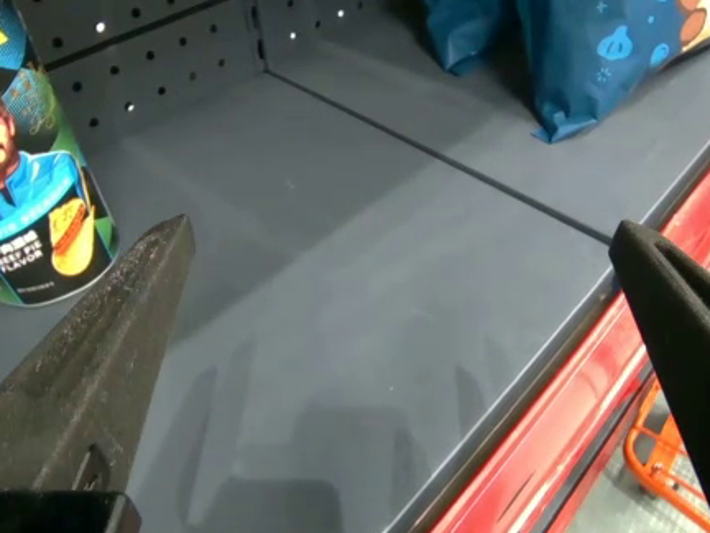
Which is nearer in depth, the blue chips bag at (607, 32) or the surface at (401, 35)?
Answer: the blue chips bag at (607, 32)
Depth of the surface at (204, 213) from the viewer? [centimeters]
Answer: 30.4 cm
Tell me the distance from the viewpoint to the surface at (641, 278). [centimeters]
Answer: 11.0 cm
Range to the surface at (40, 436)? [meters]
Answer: 0.071 m
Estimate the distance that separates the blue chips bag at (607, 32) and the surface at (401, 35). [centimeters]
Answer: 19.1 cm
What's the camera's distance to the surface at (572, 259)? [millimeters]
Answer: 261 mm
